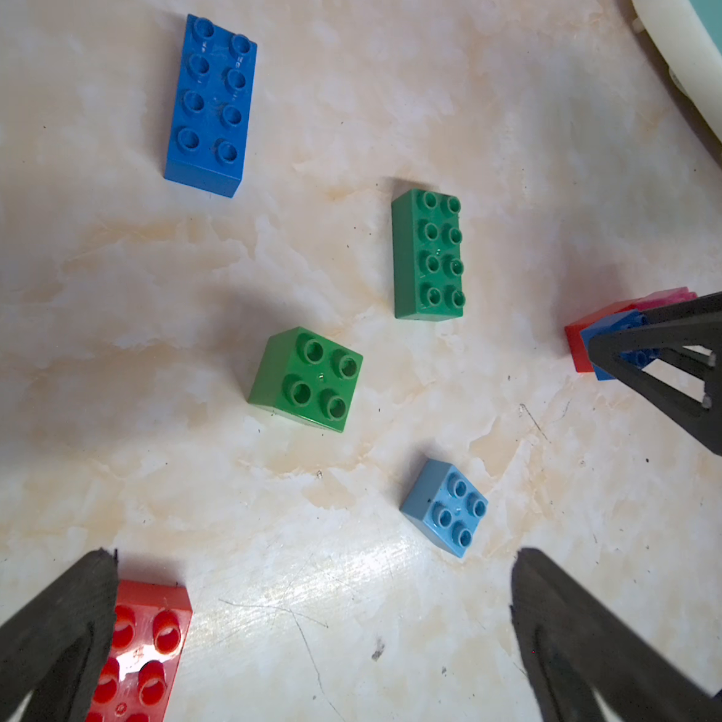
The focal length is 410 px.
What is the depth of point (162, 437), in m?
0.174
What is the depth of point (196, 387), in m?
0.181
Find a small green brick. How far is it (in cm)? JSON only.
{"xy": [306, 381], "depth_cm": 15.9}
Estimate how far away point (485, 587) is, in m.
0.236
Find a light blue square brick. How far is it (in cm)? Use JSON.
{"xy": [446, 507], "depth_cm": 20.3}
